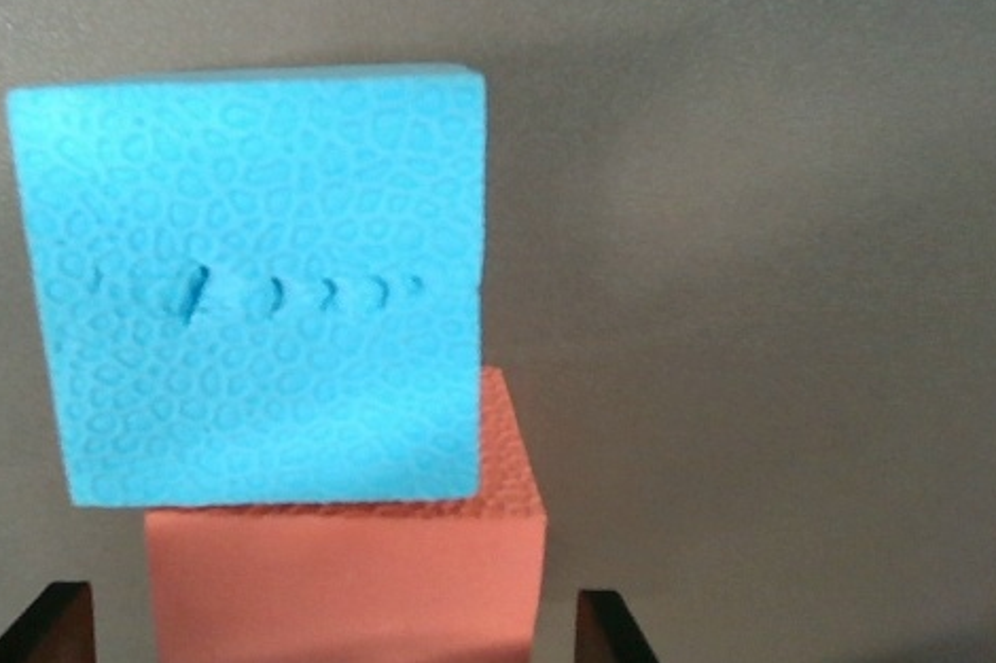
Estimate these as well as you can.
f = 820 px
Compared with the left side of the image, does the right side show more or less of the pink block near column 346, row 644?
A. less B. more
A
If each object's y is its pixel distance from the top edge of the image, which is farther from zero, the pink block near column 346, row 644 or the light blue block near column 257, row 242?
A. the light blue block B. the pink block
B
